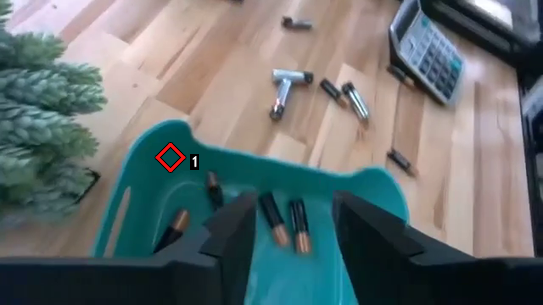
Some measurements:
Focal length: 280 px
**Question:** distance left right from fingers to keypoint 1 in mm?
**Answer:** left 91

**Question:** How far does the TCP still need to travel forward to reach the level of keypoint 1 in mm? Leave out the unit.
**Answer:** 106

